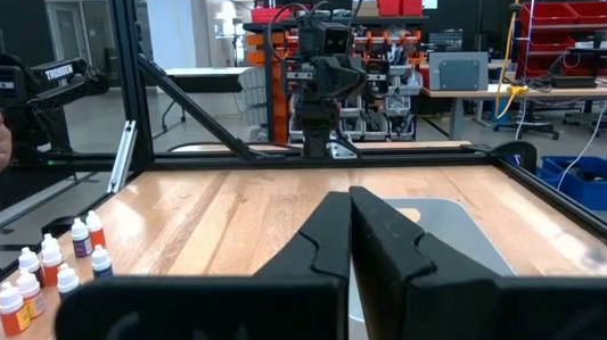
The straight-line distance between the gripper tips and the little bottle at x=29, y=287 is 387 mm.
